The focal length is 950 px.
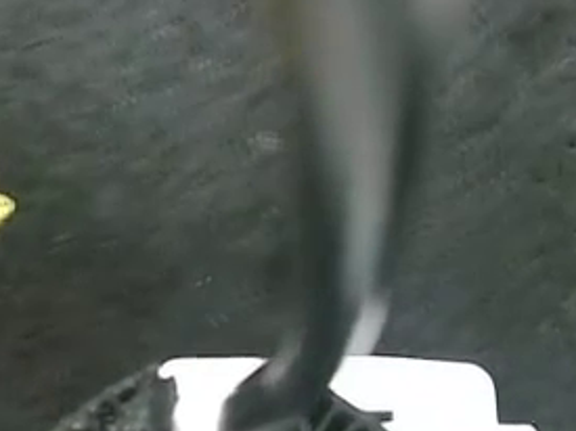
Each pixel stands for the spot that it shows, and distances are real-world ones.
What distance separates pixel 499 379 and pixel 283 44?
0.07 metres

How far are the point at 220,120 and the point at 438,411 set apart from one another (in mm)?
62

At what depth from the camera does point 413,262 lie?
154 mm

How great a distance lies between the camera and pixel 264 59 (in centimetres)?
16.6

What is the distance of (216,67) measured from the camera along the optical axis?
16.5 centimetres

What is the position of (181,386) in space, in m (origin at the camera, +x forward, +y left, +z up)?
(0.127, 0.014, -0.023)

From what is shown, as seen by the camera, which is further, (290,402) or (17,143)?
(17,143)

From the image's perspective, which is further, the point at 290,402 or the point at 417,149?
the point at 417,149

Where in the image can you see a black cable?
(342,101)

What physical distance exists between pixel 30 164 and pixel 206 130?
0.098 ft

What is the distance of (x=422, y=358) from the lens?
0.490 ft

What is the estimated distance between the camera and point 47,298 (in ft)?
0.50

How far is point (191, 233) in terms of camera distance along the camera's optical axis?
156 mm

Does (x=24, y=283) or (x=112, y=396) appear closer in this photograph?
(x=112, y=396)

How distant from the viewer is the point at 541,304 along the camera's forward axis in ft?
0.50

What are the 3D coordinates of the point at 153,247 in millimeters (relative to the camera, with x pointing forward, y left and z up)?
(155, 22, -5)

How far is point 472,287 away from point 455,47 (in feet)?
0.14

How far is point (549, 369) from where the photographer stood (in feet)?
0.49
